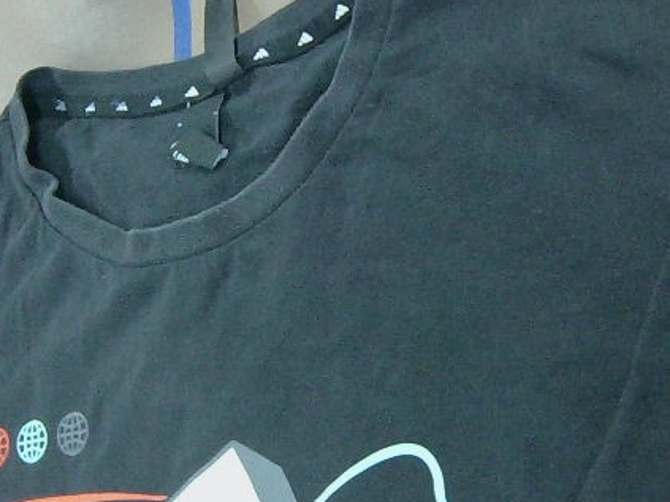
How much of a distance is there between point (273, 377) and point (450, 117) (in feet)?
0.376

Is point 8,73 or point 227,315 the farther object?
point 8,73

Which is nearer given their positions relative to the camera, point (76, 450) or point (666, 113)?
point (666, 113)

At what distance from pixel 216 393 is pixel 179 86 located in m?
0.139

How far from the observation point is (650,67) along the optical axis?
9.29 inches

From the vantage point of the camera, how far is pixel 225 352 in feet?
0.923

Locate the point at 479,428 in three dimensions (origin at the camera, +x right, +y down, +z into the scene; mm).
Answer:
(46, 56, 232)

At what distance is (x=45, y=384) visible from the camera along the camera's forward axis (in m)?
0.319

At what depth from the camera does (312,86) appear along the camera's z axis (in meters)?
0.294

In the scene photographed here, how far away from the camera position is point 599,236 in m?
0.230

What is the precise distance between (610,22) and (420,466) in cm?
16.2

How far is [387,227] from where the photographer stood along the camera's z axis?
26.4 cm

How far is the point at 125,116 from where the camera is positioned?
340mm

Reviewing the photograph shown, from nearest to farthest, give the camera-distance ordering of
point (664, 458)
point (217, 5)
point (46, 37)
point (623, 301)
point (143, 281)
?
point (664, 458) → point (623, 301) → point (143, 281) → point (217, 5) → point (46, 37)

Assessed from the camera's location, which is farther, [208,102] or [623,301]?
[208,102]

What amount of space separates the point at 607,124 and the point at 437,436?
116mm

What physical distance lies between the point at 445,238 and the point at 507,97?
0.055 meters

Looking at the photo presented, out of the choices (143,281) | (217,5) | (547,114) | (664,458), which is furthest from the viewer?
(217,5)

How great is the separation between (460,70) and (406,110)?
0.079 ft

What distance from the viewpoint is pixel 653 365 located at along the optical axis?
0.678 feet

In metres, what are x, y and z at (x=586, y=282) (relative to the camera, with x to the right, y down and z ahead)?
(0.079, 0.010, 0.228)

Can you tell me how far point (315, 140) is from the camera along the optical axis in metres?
0.283

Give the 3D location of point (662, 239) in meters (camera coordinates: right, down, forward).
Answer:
(0.099, -0.003, 0.221)
